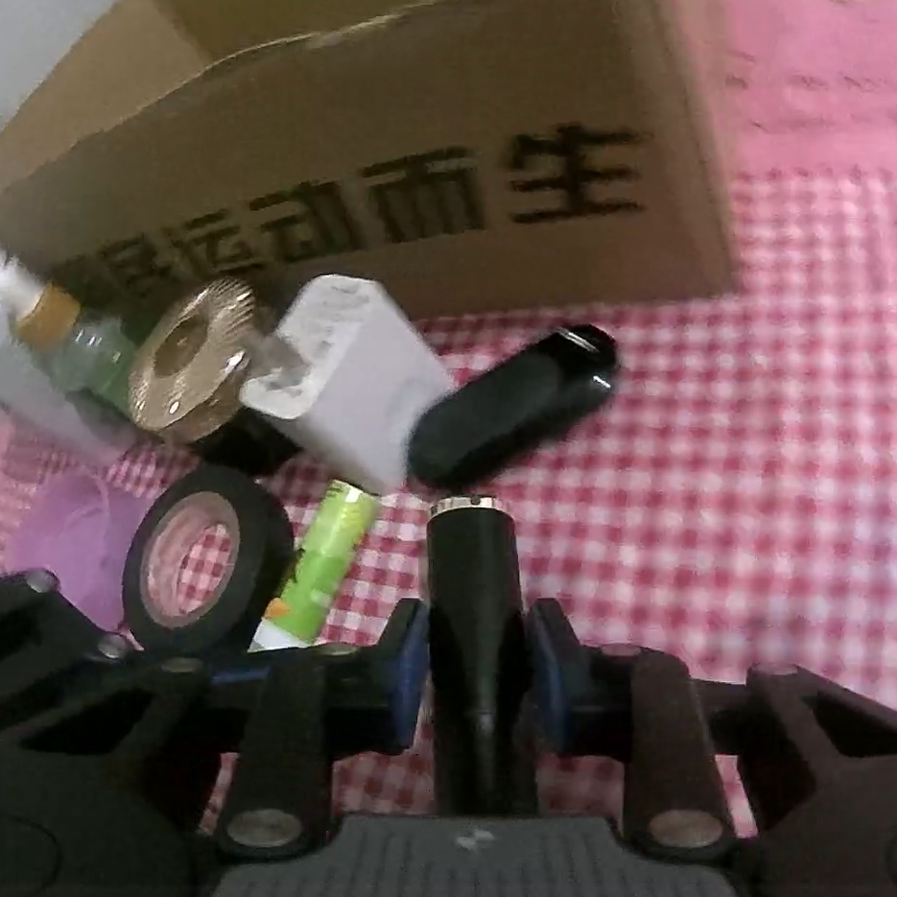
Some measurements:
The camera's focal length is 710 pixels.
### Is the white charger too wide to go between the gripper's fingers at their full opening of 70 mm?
no

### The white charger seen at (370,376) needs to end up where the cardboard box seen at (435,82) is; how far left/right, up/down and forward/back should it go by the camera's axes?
right: 19 mm, up: 62 mm and back: 47 mm

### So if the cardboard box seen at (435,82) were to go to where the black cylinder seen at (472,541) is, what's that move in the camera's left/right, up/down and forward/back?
right: 8 mm, down: 101 mm and forward: 5 mm

